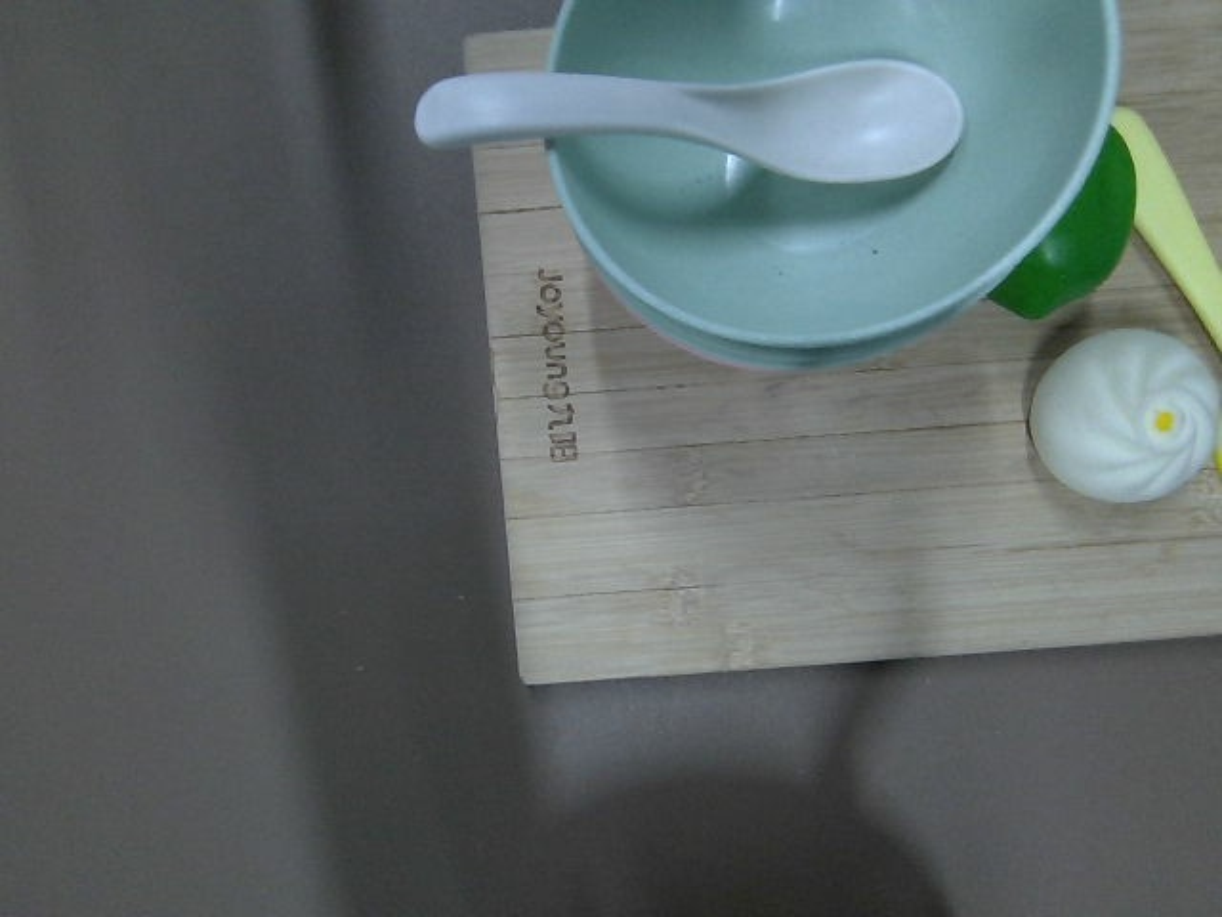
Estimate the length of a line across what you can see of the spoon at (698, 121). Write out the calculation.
Actual span ≈ 14.8 cm
Edge pixels: (415, 121), (963, 121)
Span in the image = 963 - 415 = 548 px
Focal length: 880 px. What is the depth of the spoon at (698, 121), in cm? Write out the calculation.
Distance from the camera = focal length · actual span / span in the image = 880 · 14.8 / 548 = 23.8 cm
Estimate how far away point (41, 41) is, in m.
0.334
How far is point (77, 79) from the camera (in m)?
0.335
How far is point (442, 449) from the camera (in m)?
0.343
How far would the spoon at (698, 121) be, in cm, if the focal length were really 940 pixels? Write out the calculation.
Distance from the camera = focal length · actual span / span in the image = 940 · 14.8 / 548 = 25.4 cm
